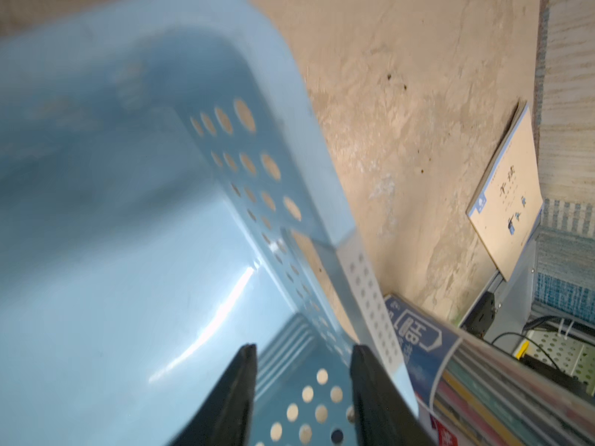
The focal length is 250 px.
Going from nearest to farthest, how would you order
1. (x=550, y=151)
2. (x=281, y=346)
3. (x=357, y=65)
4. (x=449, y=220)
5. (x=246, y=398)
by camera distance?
(x=246, y=398) → (x=357, y=65) → (x=281, y=346) → (x=449, y=220) → (x=550, y=151)

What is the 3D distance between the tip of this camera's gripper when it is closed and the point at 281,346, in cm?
9.4

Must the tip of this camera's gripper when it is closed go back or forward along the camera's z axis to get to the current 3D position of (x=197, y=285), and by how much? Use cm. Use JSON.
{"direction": "forward", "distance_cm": 4.1}

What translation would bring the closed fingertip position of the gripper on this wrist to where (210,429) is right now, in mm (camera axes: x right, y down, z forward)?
(-24, -3, -36)

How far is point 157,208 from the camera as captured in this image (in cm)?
11.8

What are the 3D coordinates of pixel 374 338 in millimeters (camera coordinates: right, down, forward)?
(31, 43, 99)

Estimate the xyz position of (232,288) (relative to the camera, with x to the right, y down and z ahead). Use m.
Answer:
(-0.038, 0.036, 0.149)

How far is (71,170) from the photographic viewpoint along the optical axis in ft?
0.326

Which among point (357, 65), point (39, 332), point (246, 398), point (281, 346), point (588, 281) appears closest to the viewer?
point (246, 398)

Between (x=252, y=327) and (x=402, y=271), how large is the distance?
159 millimetres

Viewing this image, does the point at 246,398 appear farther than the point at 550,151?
No

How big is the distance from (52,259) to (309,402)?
158 mm

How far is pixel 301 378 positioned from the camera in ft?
0.595

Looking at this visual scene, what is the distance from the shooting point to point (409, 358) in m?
0.203

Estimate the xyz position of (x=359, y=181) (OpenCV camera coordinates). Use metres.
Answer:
(0.046, -0.029, 0.183)

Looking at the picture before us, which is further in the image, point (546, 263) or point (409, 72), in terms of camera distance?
point (546, 263)

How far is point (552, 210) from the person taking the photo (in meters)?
0.452

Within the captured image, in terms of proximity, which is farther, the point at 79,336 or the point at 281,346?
the point at 281,346

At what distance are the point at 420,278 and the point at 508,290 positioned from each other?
12.98 inches

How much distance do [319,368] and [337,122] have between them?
16.0cm

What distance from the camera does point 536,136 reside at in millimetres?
404

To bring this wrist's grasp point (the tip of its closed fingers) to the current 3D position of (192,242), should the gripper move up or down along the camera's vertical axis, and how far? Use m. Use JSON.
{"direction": "up", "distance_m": 0.039}

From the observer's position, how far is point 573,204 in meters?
0.421

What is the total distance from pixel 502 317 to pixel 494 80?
433 millimetres

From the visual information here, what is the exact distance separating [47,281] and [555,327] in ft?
2.852

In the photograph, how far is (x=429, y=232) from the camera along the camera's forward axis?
25.6 cm

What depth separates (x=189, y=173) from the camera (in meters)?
0.121
